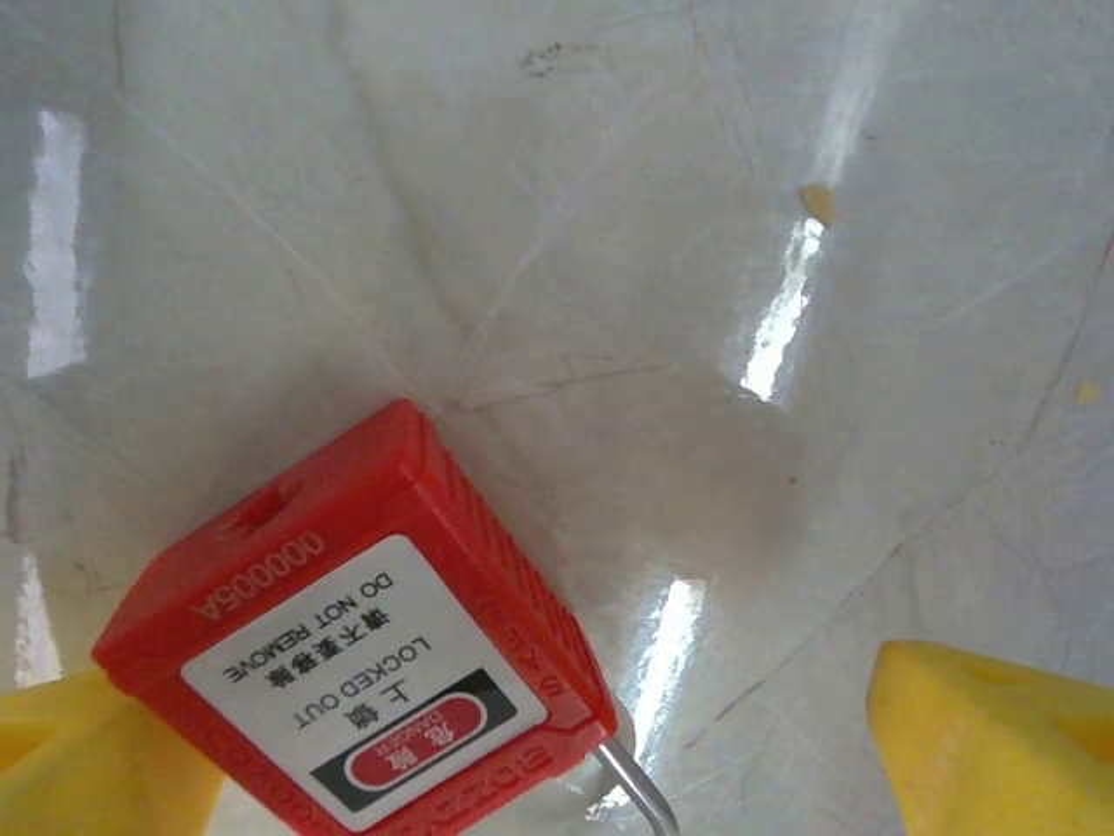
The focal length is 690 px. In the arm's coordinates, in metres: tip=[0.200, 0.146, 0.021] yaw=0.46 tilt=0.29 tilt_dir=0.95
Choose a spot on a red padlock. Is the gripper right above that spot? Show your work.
Red padlock: pixel (359, 652)
Spot straight below the gripper: (552, 679)
Gap right in the image ≈ -0.024 m
Gap up in the image ≈ 0.017 m
Image right, in the arm's axes = (cos(yaw), sin(yaw)) = (cos(0.46), sin(0.46)) = (0.896, 0.444)
Image up, in the arm's axes = (-sin(yaw), cos(yaw)) = (-0.444, 0.896)
Move = gap right × image right + gap up × image up = -0.024 × (0.896, 0.444) + 0.017 × (-0.444, 0.896) = (-0.029, 0.005) m
New position = tip + move = (0.200, 0.146) + (-0.029, 0.005) = (0.171, 0.151) m
Length of the move = √((-0.029)² + 0.005²) = 0.029 m
Lined up (within 0.02 m)? 0.029 ≥ 0.02, so no
